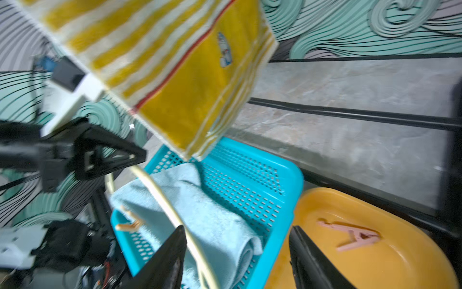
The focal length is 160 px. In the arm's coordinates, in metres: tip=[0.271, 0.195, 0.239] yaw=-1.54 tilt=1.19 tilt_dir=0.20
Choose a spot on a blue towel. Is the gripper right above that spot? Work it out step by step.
Blue towel: at (230, 241)
Where the gripper would land: (294, 269)
Error right in the picture ≈ -0.101 m
Error up in the picture ≈ 0.039 m
Picture right, in the arm's axes = (cos(yaw), sin(yaw)) = (cos(-1.54), sin(-1.54)) = (0.031, -1.000)
Picture up, in the arm's axes = (-sin(yaw), cos(yaw)) = (1.000, 0.031)
Move = error right · picture right + error up · picture up = -0.101 · (0.031, -1.000) + 0.039 · (1.000, 0.031) = (0.036, 0.102) m
Target = tip + move = (0.271, 0.195) + (0.036, 0.102) = (0.307, 0.297) m
Length of the move = √(0.036² + 0.102²) = 0.108 m
Lined up (within 0.02 m)? 0.108 ≥ 0.02, so no
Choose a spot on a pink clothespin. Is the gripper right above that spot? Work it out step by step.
Pink clothespin: at (366, 237)
Where the gripper would land: (294, 269)
Error right in the picture ≈ 0.112 m
Error up in the picture ≈ 0.034 m
Picture right, in the arm's axes = (cos(yaw), sin(yaw)) = (cos(-1.54), sin(-1.54)) = (0.031, -1.000)
Picture up, in the arm's axes = (-sin(yaw), cos(yaw)) = (1.000, 0.031)
Move = error right · picture right + error up · picture up = 0.112 · (0.031, -1.000) + 0.034 · (1.000, 0.031) = (0.037, -0.111) m
Target = tip + move = (0.271, 0.195) + (0.037, -0.111) = (0.308, 0.084) m
Length of the move = √(0.037² + (-0.111)²) = 0.117 m
Lined up (within 0.02 m)? 0.117 ≥ 0.02, so no
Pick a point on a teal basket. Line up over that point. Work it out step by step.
Teal basket: at (254, 182)
Where the gripper would land: (294, 269)
Error right in the picture ≈ -0.052 m
Error up in the picture ≈ 0.145 m
Picture right, in the arm's axes = (cos(yaw), sin(yaw)) = (cos(-1.54), sin(-1.54)) = (0.031, -1.000)
Picture up, in the arm's axes = (-sin(yaw), cos(yaw)) = (1.000, 0.031)
Move = error right · picture right + error up · picture up = -0.052 · (0.031, -1.000) + 0.145 · (1.000, 0.031) = (0.143, 0.056) m
Target = tip + move = (0.271, 0.195) + (0.143, 0.056) = (0.414, 0.251) m
Length of the move = √(0.143² + 0.056²) = 0.154 m
Lined up before moving (within 0.02 m)? 0.154 ≥ 0.02, so no
